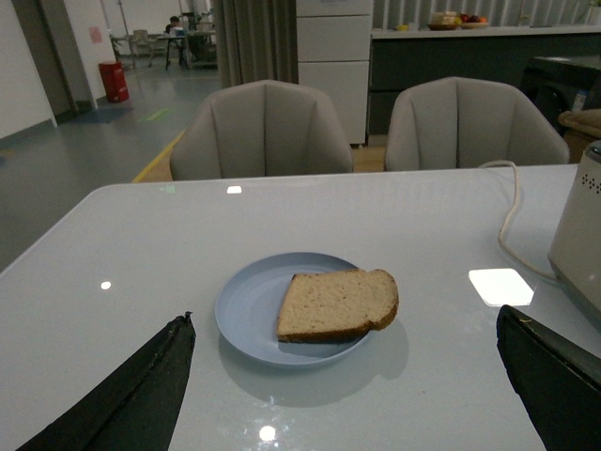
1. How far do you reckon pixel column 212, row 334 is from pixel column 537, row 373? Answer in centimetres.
Best guess: 40.2cm.
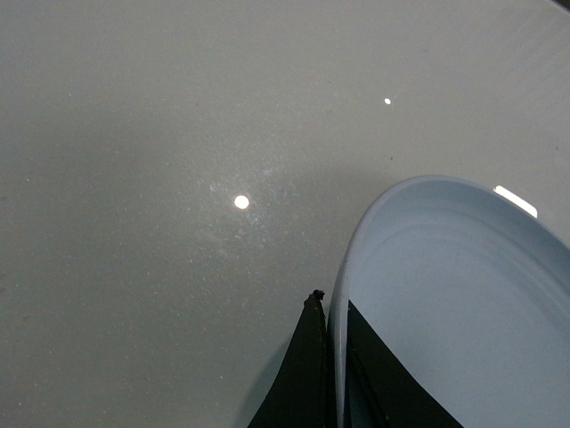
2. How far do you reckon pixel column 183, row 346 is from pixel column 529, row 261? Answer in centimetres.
Best guess: 17.2cm.
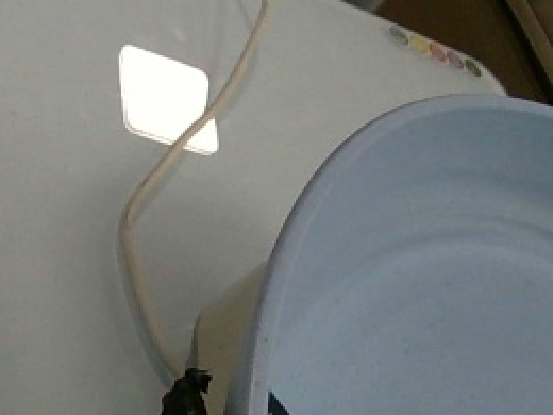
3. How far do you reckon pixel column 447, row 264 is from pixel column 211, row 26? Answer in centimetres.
Best guess: 55.4cm.
